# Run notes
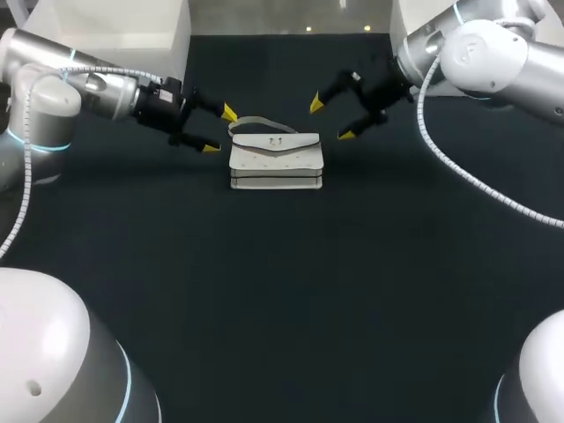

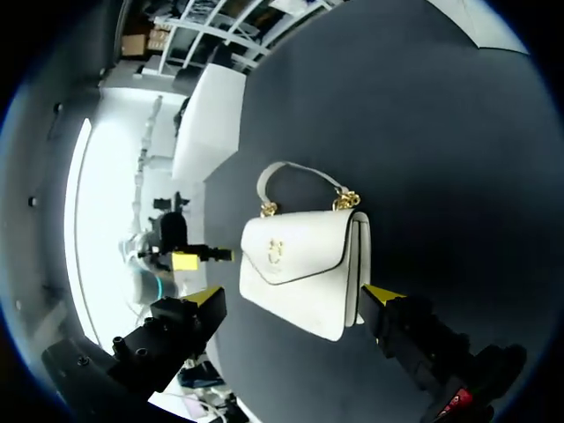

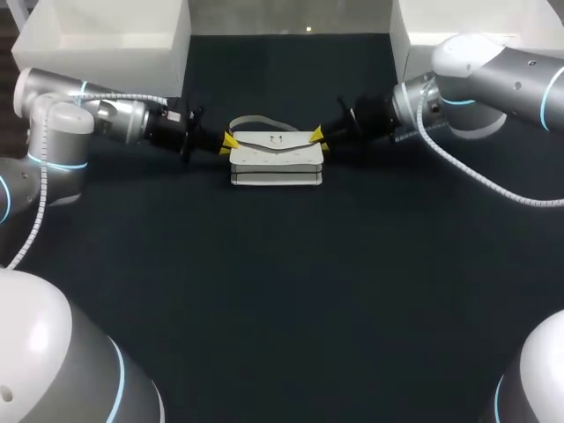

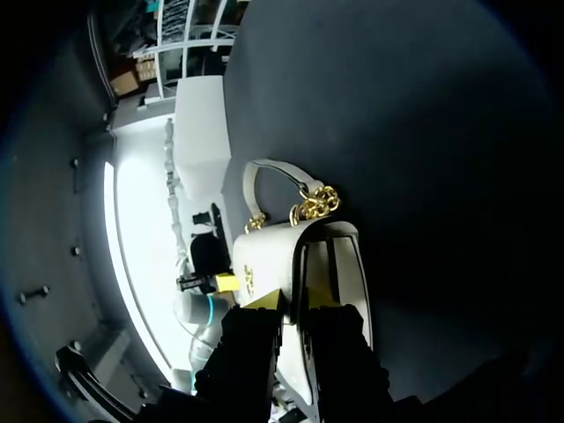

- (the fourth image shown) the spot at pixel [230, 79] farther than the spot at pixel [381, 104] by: 27.6 centimeters
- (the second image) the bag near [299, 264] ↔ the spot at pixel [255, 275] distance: 9.5 centimeters
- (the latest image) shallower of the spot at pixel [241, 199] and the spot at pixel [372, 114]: the spot at pixel [372, 114]
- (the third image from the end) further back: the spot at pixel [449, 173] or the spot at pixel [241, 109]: the spot at pixel [241, 109]
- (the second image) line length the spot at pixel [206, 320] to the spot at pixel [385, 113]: 25.8 centimeters
